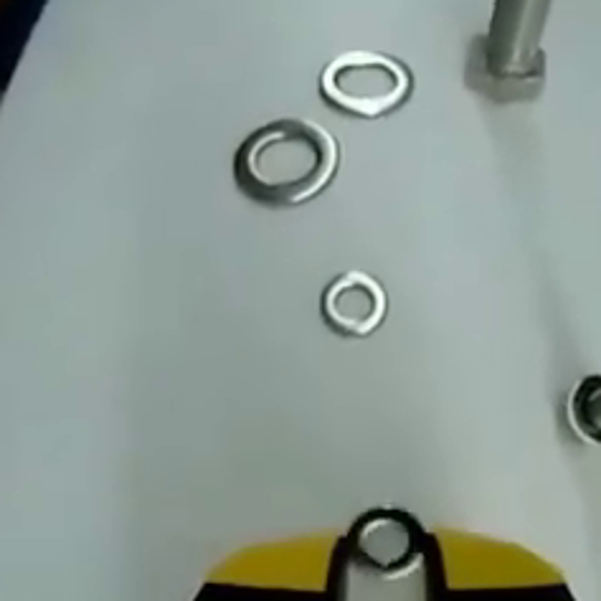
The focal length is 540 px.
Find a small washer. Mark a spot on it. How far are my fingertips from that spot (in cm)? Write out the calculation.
Where the fingertips would meet: pixel (382, 543), depth ~ 12.5 cm
Small washer: pixel (361, 105), depth ~ 18.9 cm
Ahead = object depth - fingertip depth = 18.9 - 12.5 = 6.4 cm
Right of the fingertips ~ -0.6 cm
Down from the fingertips ~ -13.3 cm
Distance = sqrt(ahead**2 + right**2 + down**2) = sqrt(6.4**2 + (-0.6)**2 + (-13.3)**2) = 14.8 cm
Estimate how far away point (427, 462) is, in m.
0.137
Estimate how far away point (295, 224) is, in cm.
16.9
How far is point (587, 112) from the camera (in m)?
0.191
